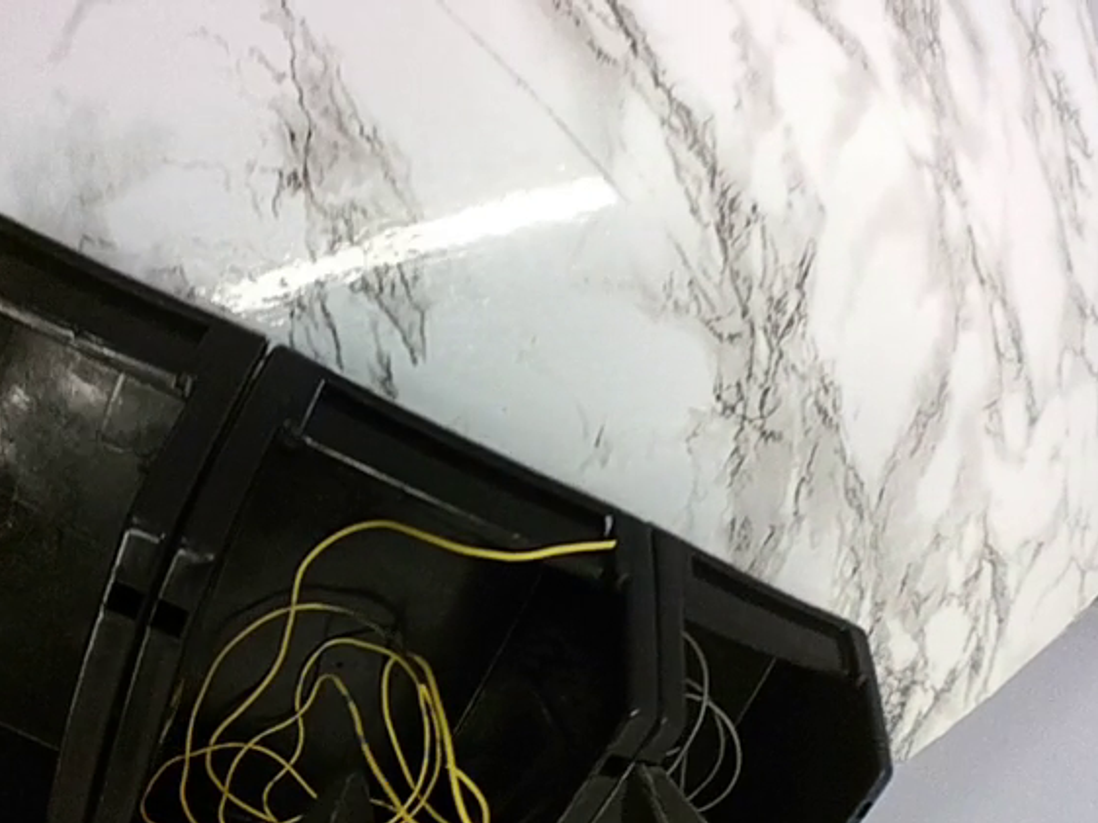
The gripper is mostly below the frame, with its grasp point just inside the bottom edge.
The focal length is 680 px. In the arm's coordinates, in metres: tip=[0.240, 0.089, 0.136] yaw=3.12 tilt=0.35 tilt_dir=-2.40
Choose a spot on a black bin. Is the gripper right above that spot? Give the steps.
Black bin: at (61, 399)
Spot straight below the gripper: (395, 548)
Gap right in the picture ≈ -0.102 m
Gap up in the picture ≈ 0.054 m
Picture right, in the arm's axes = (cos(yaw), sin(yaw)) = (cos(3.12), sin(3.12)) = (-1.000, 0.022)
Picture up, in the arm's axes = (-sin(yaw), cos(yaw)) = (-0.022, -1.000)
Move = gap right * picture right + gap up * picture up = -0.102 * (-1.000, 0.022) + 0.054 * (-0.022, -1.000) = (0.101, -0.056) m
Target = tip + move = (0.240, 0.089) + (0.101, -0.056) = (0.341, 0.033) m
Distance to move = sqrt(0.101^2 + (-0.056)^2) = 0.115 m
Lined up (within 0.02 m)? 0.115 >= 0.02, so no
